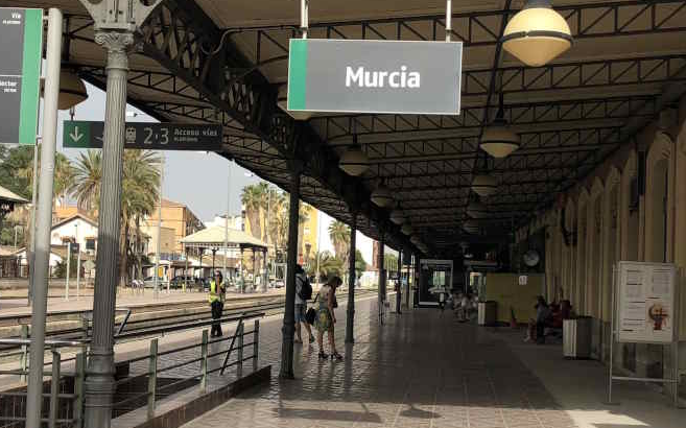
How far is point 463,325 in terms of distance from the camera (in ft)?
111

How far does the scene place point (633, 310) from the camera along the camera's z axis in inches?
501

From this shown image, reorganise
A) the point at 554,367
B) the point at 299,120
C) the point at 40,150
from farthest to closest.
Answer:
the point at 554,367 > the point at 299,120 > the point at 40,150

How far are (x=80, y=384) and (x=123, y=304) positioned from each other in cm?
3261

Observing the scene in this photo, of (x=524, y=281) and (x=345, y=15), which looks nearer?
(x=345, y=15)

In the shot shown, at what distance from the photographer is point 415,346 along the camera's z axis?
22.3 metres

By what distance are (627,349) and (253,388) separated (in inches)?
329

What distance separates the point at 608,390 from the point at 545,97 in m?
4.85

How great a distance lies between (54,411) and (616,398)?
28.8 ft

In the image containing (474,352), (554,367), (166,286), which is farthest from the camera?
(166,286)

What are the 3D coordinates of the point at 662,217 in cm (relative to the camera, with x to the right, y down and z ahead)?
(580, 7, 1621)

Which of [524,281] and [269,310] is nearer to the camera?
[524,281]

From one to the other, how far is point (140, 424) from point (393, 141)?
398 inches

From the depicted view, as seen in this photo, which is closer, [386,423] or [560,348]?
[386,423]

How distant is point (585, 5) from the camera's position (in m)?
10.0

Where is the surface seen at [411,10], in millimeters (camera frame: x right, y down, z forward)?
(804, -2364, 10418)

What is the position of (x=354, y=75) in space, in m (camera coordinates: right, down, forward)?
(0.09, -1.08, 7.05)

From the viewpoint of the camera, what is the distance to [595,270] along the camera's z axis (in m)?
21.9

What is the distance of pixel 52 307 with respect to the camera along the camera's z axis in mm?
36602

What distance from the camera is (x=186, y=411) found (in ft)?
34.3

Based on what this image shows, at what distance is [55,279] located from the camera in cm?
7416

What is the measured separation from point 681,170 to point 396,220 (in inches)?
791

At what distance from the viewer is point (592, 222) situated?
2265 cm
